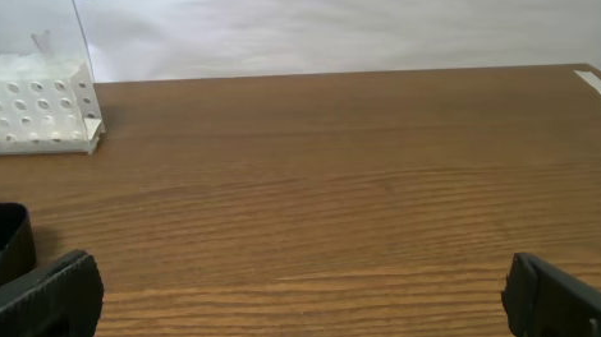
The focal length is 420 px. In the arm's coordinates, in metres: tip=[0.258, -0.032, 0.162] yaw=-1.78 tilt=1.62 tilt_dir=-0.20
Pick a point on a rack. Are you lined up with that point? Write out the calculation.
Rack: pixel (4, 107)
Spot straight below the gripper: below the picture
Error right in the picture: about -0.317 m
Error up in the picture: about 0.281 m
Picture right, in the arm's axes = (cos(yaw), sin(yaw)) = (cos(-1.78), sin(-1.78)) = (-0.208, -0.978)
Picture up, in the arm's axes = (-sin(yaw), cos(yaw)) = (0.978, -0.208)
Move = error right * picture right + error up * picture up = -0.317 * (-0.208, -0.978) + 0.281 * (0.978, -0.208) = (0.341, 0.252) m
New position = tip + move = (0.258, -0.032) + (0.341, 0.252) = (0.599, 0.220) m
Distance to move = sqrt(0.341^2 + 0.252^2) = 0.424 m
Lined up (within 0.02 m)? 0.424 >= 0.02, so no
